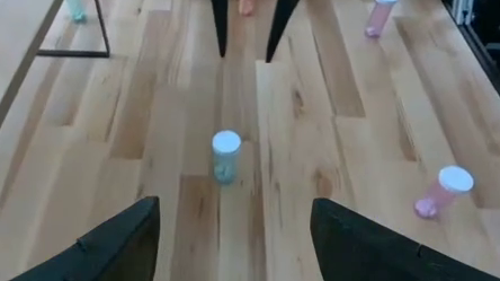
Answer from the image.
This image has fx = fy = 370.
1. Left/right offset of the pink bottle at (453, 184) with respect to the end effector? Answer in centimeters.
20.3 right
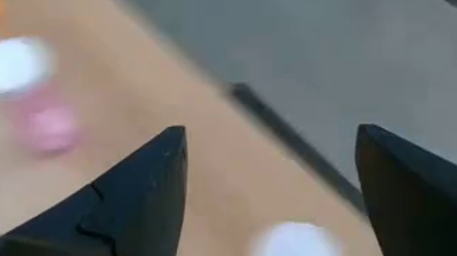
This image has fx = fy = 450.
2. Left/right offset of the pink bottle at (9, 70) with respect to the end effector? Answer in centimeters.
9.8 left
